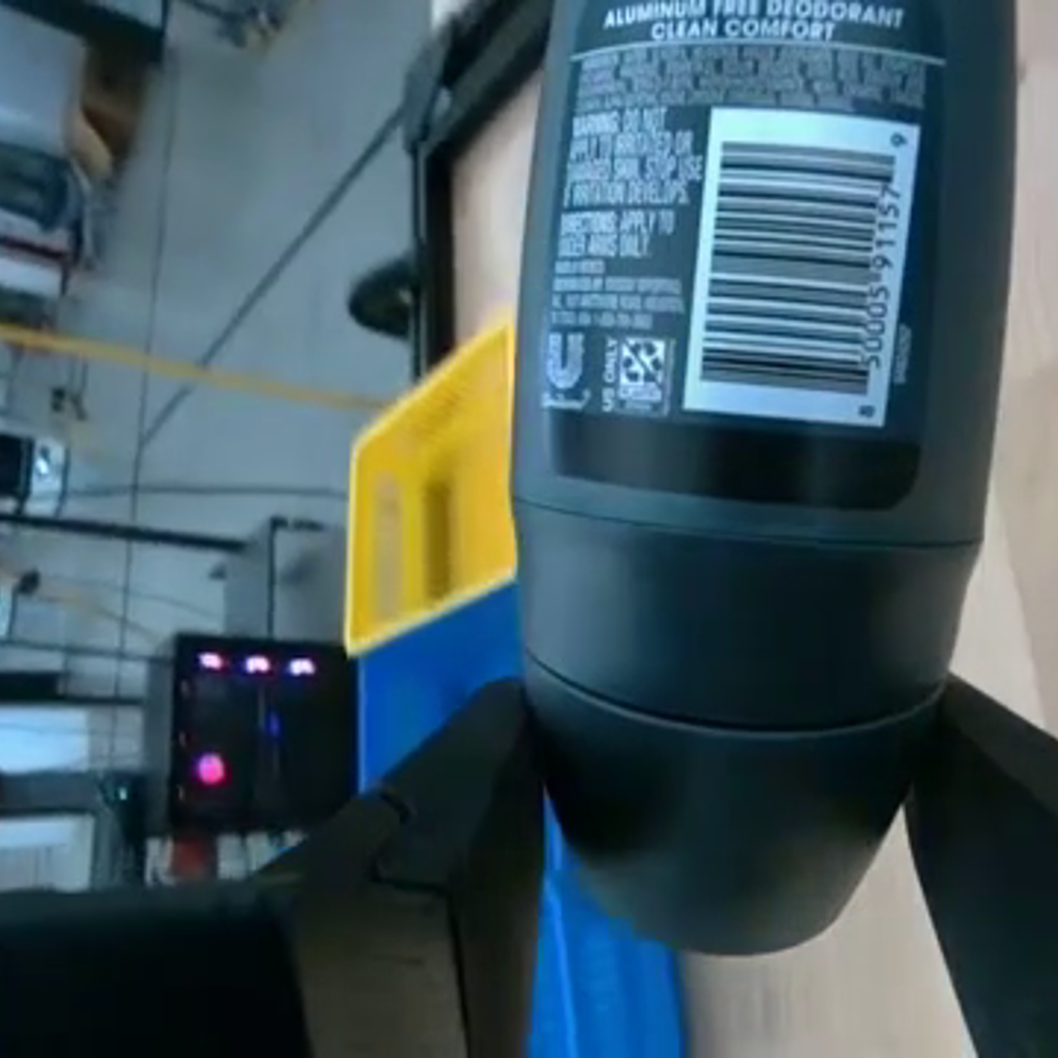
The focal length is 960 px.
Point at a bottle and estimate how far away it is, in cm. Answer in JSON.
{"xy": [765, 263], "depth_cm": 7.3}
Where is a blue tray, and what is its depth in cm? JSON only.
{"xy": [609, 1000], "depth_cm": 30.5}
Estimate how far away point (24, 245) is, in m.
5.086
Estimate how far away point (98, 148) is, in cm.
511.9
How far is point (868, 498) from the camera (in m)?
0.075
